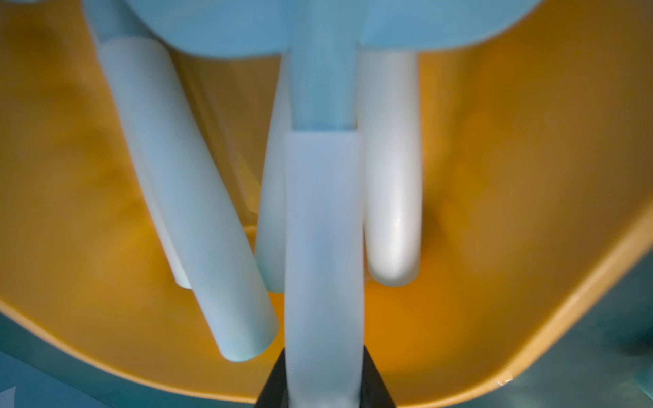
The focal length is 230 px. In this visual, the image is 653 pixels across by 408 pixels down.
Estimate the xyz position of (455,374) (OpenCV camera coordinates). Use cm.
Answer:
(4.9, 5.5, 8.5)

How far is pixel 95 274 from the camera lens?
0.092 m

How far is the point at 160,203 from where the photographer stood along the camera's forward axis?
7.9 centimetres

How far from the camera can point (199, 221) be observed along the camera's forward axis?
8.2cm

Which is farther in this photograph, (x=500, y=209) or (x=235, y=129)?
(x=235, y=129)

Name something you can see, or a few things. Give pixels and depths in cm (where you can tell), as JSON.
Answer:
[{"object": "pale blue shovel", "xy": [323, 218]}, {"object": "yellow tub", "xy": [523, 328], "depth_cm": 6.1}]

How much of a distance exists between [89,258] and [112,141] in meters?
0.045

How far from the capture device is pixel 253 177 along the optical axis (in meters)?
0.109

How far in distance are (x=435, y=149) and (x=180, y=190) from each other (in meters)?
0.097

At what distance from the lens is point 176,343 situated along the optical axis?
0.114m

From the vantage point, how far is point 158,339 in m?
0.110

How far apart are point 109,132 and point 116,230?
0.126ft

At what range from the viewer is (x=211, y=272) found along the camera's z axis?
84mm

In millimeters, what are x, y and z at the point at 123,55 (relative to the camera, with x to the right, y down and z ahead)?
(-58, -44, 66)

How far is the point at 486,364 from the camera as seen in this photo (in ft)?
0.243

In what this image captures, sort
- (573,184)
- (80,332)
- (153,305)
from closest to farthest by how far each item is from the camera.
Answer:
(573,184) < (80,332) < (153,305)

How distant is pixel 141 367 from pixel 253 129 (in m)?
0.112

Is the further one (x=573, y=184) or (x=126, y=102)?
(x=126, y=102)
